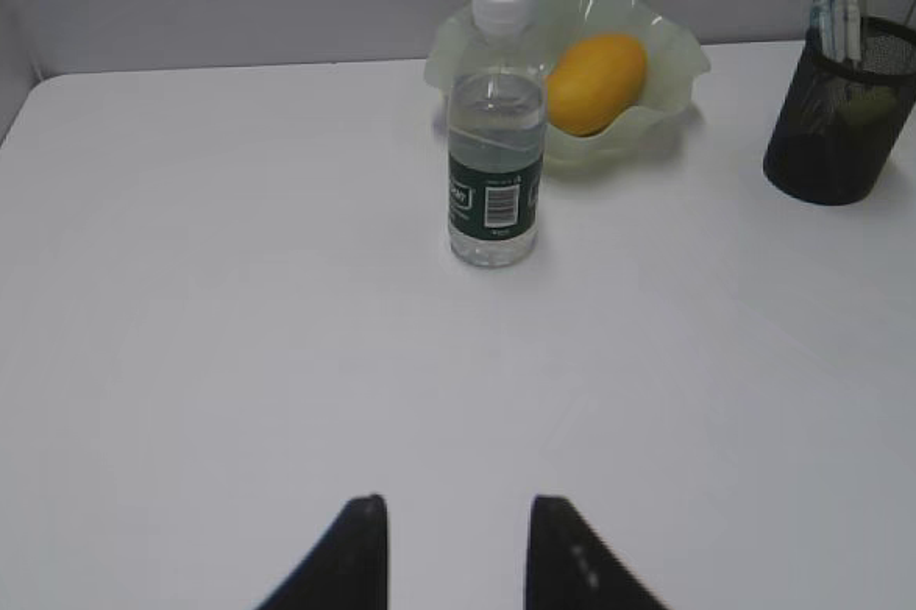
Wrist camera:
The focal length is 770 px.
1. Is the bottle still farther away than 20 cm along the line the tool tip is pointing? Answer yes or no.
Yes.
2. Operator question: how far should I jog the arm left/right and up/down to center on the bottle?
Adjust 2.8 cm right and 5.5 cm up.
